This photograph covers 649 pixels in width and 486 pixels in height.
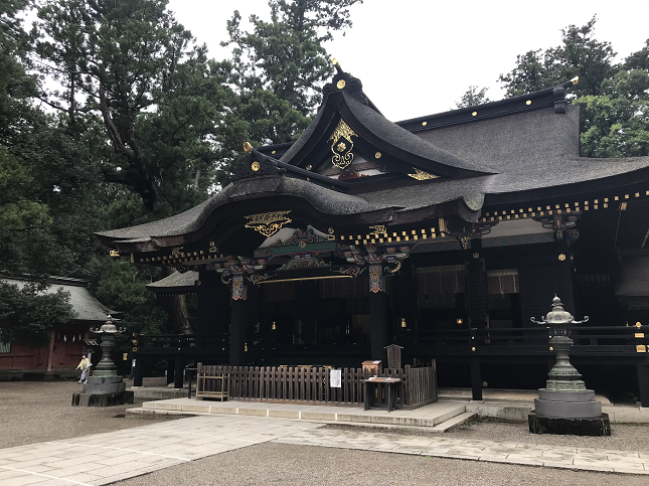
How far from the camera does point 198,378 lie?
12203 millimetres

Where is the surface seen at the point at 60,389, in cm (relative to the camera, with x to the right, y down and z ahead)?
(-1111, 619, 2019)

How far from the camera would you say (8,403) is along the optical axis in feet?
47.7

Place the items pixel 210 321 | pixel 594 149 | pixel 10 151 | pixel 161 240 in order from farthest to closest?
pixel 594 149 → pixel 10 151 → pixel 210 321 → pixel 161 240

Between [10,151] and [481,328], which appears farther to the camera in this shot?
[10,151]

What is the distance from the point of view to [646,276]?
13328 millimetres

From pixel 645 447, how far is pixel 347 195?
8.00 meters

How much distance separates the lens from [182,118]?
25844mm

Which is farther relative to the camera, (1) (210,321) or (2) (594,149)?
(2) (594,149)

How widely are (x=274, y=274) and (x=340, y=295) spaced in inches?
98.1

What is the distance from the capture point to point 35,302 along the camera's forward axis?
79.8 feet

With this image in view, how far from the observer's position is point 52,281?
2964 cm

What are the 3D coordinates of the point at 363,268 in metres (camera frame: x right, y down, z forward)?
(1.01, 0.65, 12.28)

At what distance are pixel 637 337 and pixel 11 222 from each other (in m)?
19.9

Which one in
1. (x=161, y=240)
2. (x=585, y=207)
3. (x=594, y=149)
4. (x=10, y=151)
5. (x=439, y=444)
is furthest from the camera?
(x=594, y=149)

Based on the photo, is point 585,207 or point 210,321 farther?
point 210,321

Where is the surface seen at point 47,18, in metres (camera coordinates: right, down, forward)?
(-14.34, -11.63, 24.81)

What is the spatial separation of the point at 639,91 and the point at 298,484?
39.6 meters

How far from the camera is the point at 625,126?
3186 centimetres

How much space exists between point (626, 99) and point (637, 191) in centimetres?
2880

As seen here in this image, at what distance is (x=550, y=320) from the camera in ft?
30.0

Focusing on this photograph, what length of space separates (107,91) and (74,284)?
13.1 meters

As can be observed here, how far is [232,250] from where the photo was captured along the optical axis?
42.1ft
